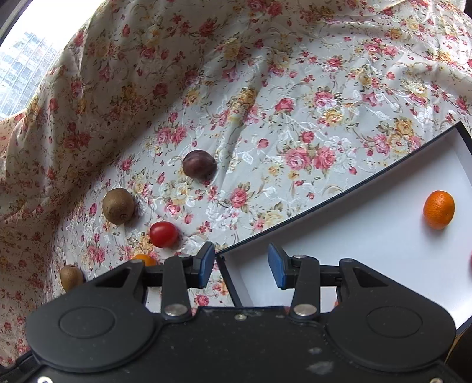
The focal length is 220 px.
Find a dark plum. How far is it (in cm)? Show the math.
Pixel: (199, 168)
Edges: (184, 158), (215, 173)
Apparent size = sqrt((215 - 184)**2 + (173 - 158)**2) = 34 px
Physical size ~ 4.3 cm
Depth = focal length * physical size / apparent size = 220 * 4.3 / 34 = 27.8 cm
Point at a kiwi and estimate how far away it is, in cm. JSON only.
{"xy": [118, 206], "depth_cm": 26.8}
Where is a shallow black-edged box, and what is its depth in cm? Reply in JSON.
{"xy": [354, 226], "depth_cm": 20.7}
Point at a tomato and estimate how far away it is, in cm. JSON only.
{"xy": [162, 234], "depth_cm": 25.0}
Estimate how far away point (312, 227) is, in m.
0.22
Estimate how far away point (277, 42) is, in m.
0.27
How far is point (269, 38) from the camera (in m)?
0.27
